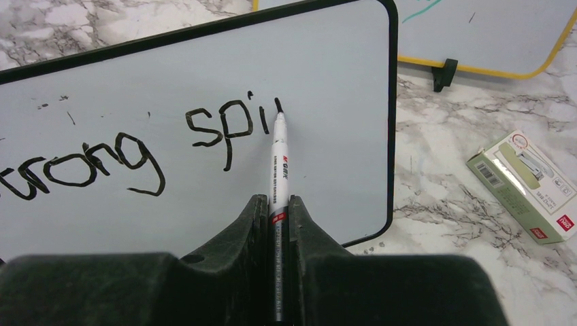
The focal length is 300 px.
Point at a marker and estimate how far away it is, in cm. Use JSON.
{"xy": [277, 200], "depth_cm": 13.2}
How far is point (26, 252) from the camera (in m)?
0.206
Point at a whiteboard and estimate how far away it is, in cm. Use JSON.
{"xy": [307, 56], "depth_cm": 17.6}
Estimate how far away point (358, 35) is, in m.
0.175
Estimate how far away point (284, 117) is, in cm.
19.5
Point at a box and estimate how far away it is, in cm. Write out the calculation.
Location: (512, 166)
Endpoints: (507, 209), (555, 166)
Span in the image = √((555 - 507)² + (209 - 166)²) = 64 px
Physical span ≈ 6.3 cm
Depth = focal length · physical span / span in the image = 300 · 6.3 / 64 = 29.5 cm
